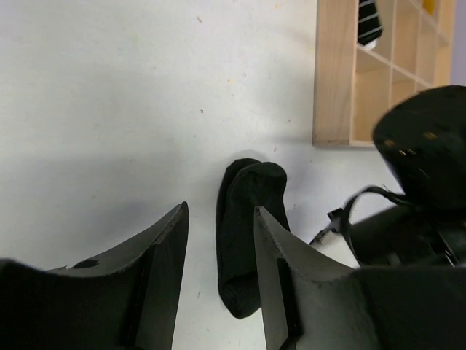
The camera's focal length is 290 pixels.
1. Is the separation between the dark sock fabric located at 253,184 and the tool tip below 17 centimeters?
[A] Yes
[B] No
[A]
